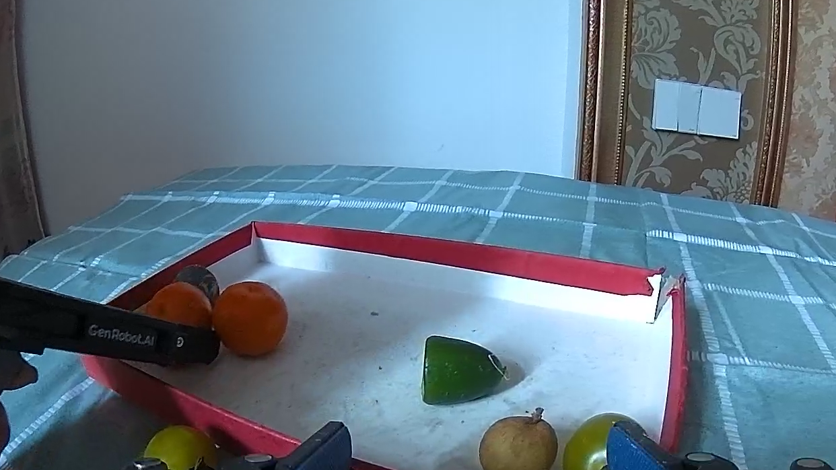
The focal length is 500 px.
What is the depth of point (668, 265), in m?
0.387
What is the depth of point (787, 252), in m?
0.423
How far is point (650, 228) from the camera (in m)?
0.462
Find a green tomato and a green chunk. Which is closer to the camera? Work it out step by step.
Green tomato: pixel (183, 449), depth ≈ 16.3 cm
Green chunk: pixel (460, 370), depth ≈ 22.5 cm
Depths: 16.3 < 22.5
Closer to the camera: green tomato
